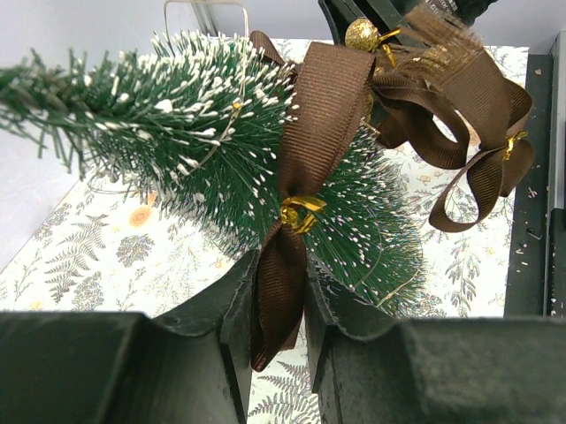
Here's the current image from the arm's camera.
**On which side, left or right, of the fingers is the brown grosgrain ribbon near column 319, row 114?**
right

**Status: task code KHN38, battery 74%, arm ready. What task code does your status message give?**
The task code is KHN38.

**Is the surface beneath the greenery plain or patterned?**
Patterned, with leaves and plants

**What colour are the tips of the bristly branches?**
The tips of the branches are white.

**If I'm looking through this camera, how far away is the brown grosgrain ribbon near column 319, row 114? Use m. A rough figure will do. Digits only.**
0.10

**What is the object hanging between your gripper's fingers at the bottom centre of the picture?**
It is the lower end of a ribbon decoration.

